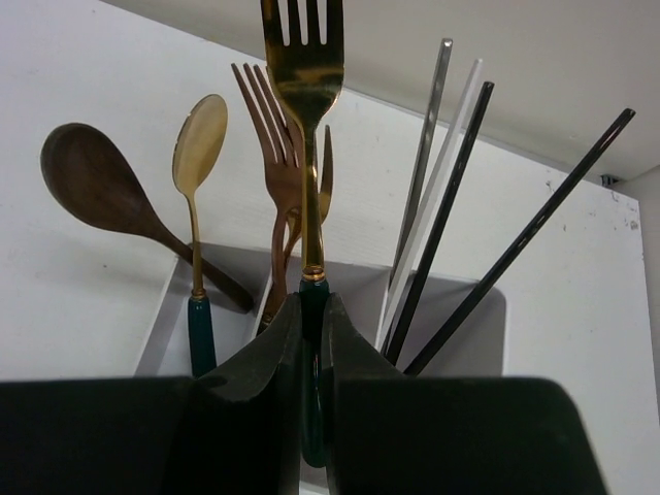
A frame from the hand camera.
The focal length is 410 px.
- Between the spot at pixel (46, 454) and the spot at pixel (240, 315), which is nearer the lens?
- Pretty sure it's the spot at pixel (46, 454).
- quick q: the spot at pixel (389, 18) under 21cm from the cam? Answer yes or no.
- no
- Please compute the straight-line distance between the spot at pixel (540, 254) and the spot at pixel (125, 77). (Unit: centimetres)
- It comes to 37cm.
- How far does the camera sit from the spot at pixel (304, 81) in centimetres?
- Approximately 13cm.
